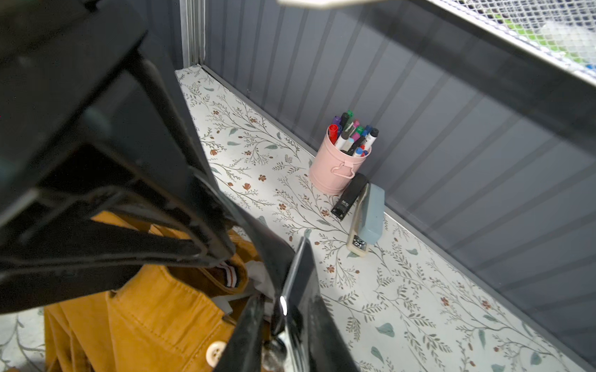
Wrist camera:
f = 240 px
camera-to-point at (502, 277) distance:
506 mm
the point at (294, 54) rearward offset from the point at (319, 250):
77 mm
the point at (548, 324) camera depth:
505 mm
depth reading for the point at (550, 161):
370 mm
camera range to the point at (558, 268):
438 mm
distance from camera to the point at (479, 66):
360 mm
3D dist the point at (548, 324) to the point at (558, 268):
146 mm
